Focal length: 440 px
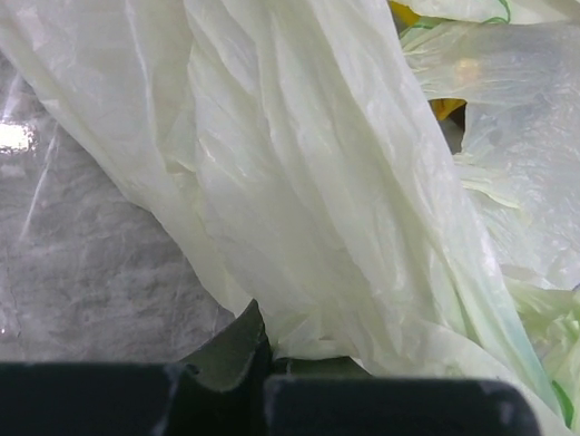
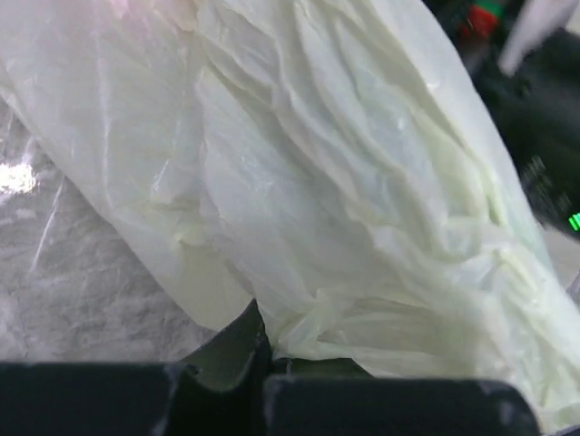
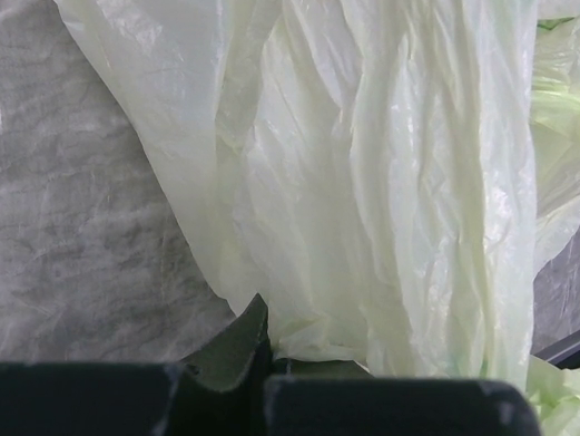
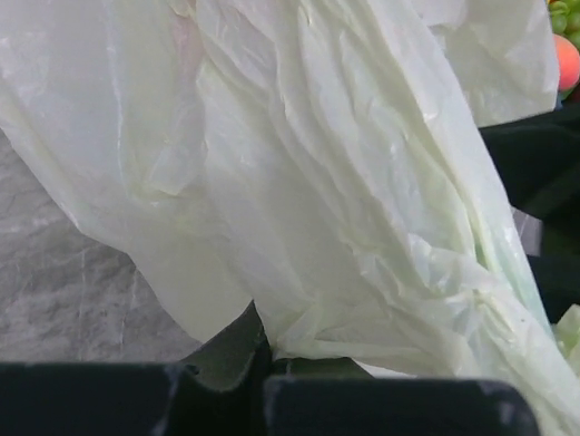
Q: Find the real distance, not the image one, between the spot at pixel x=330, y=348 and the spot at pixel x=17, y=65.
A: 21.7 cm
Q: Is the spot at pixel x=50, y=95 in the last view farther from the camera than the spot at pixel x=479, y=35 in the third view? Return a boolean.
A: true
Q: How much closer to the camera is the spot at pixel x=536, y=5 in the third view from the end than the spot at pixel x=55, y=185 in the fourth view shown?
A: 10.6 cm
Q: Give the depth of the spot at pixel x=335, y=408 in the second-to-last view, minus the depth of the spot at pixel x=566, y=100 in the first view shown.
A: -22.3 cm
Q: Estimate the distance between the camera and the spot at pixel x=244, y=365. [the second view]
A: 7.9 cm
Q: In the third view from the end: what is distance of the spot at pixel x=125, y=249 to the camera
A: 25.6 cm
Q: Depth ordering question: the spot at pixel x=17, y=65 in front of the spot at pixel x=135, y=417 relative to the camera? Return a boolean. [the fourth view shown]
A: false
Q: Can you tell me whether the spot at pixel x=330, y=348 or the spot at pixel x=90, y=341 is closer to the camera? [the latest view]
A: the spot at pixel x=330, y=348
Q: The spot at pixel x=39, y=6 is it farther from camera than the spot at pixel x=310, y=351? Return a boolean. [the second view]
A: true
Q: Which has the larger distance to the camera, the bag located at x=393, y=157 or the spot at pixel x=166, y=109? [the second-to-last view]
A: the spot at pixel x=166, y=109
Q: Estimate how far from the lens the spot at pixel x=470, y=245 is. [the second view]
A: 8.1 cm
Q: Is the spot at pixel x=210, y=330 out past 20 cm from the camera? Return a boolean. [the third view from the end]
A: true
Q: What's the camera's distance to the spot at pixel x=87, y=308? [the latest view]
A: 25.0 cm
